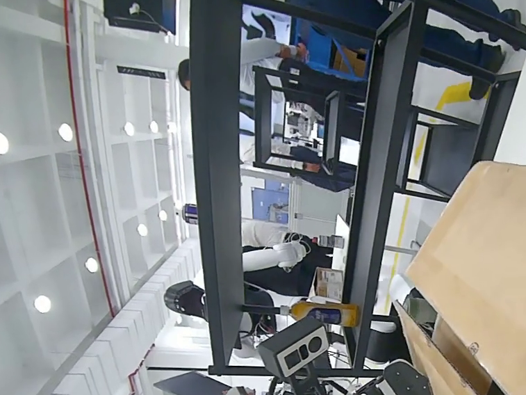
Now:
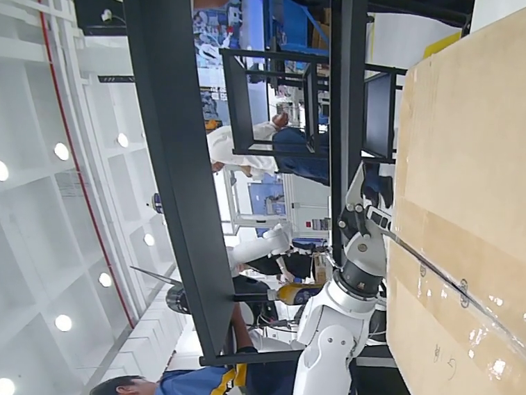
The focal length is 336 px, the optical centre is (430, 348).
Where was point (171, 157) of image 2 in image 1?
[212, 170]
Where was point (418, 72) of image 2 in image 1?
[494, 162]
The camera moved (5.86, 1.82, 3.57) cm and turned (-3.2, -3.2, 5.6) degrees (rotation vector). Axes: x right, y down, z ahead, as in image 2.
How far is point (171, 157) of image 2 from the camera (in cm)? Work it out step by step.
Match in image 1: (212, 170)
Lens distortion: too large to triangulate
Depth ≈ 55.9 cm
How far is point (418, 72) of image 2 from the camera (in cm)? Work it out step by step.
Match in image 1: (494, 162)
Lens distortion: too large to triangulate
Depth ≈ 21.7 cm
